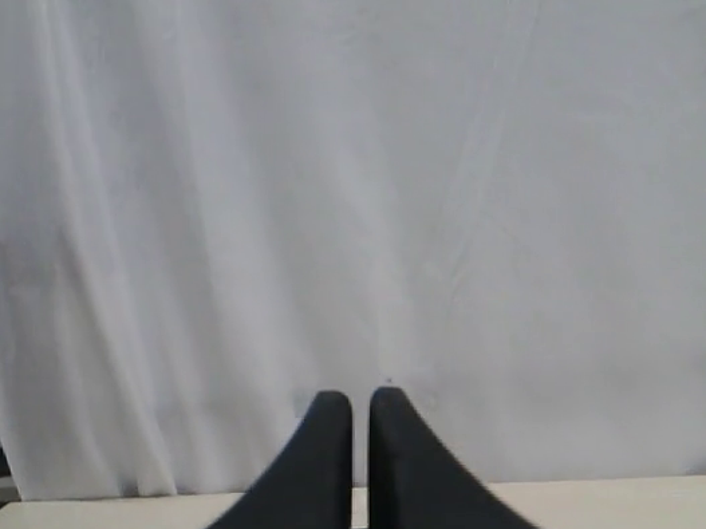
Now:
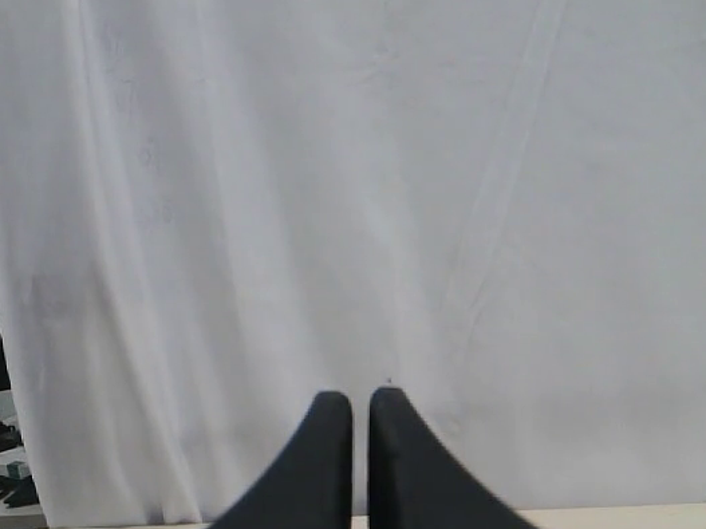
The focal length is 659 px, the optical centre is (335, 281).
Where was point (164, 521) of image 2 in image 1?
[138, 494]
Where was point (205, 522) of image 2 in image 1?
[182, 498]
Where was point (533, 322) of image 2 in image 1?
[514, 295]
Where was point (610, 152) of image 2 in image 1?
[595, 121]
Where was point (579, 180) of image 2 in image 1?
[563, 150]
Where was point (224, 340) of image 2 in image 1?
[199, 311]
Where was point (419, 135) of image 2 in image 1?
[402, 102]
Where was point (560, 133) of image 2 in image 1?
[545, 101]
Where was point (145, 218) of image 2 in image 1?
[116, 185]
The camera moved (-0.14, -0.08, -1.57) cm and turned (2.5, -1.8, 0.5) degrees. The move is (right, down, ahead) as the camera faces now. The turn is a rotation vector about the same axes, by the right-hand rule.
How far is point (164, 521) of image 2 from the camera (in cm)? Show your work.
In image 1: (138, 494)
Lens distortion: small
With the camera's turn undone = (138, 494) rotated by (-2.5, 1.8, -0.5) degrees = (160, 526)
Disparity in y = 526 - 521 = 5 px, too small to triangulate
Estimated depth ≈ 84.0 cm
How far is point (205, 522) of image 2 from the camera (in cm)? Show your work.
In image 1: (182, 498)
Lens distortion: small
With the camera's turn undone = (182, 498) rotated by (-2.5, 1.8, -0.5) degrees = (204, 530)
Disparity in y = 530 - 522 = 8 px, too small to triangulate
Estimated depth ≈ 83.0 cm
